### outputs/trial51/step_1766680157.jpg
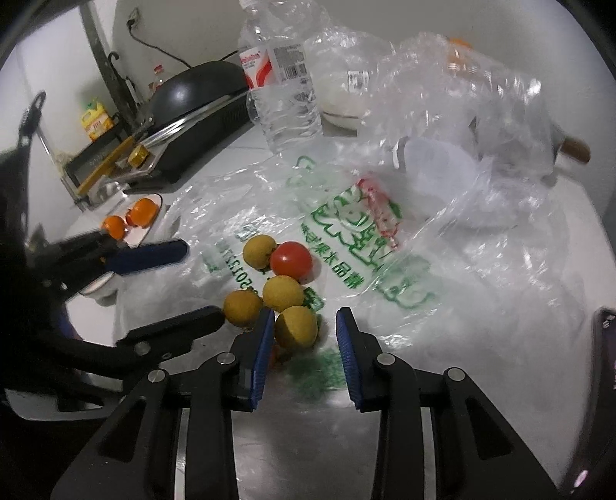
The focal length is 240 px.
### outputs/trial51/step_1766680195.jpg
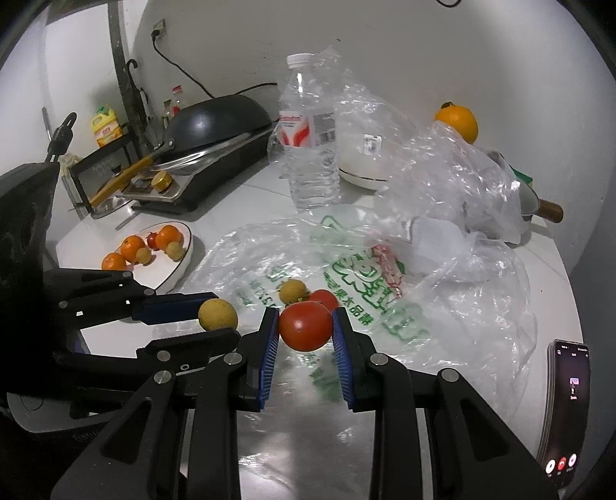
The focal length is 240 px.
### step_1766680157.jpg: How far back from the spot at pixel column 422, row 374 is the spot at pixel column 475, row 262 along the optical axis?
approx. 5.7 centimeters

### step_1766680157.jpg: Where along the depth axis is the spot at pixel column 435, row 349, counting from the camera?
approx. 10.6 centimeters

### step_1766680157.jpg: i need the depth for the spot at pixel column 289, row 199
approx. 20.5 centimeters

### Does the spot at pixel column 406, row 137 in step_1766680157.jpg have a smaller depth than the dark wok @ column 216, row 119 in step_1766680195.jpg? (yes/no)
yes

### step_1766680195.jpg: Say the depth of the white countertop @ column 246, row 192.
approx. 43.6 centimeters

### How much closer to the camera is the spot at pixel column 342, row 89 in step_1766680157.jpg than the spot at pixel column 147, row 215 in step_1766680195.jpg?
18.6 centimeters

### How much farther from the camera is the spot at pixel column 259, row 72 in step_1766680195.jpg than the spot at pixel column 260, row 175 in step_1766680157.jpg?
33.1 centimeters

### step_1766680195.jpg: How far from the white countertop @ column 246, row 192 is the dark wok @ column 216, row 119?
approx. 19.9 centimeters

